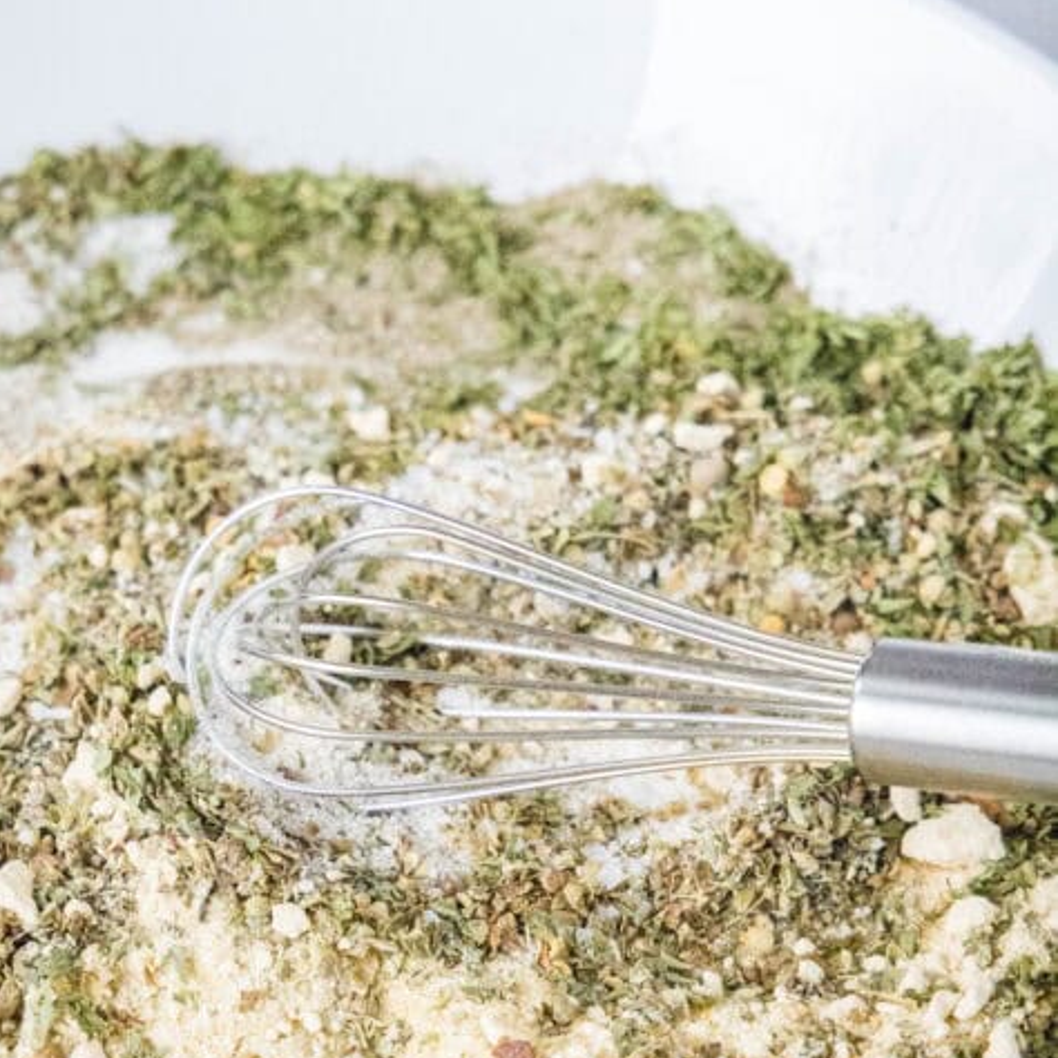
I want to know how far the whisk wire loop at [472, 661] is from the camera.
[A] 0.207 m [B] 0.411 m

[B]

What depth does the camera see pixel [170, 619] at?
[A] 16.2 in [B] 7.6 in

[A]

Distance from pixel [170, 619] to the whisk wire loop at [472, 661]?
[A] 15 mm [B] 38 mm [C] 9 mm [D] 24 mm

[B]

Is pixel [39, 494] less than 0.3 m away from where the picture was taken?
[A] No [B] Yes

[A]

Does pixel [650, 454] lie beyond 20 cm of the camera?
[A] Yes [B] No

[A]

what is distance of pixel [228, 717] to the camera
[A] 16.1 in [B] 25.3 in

[A]

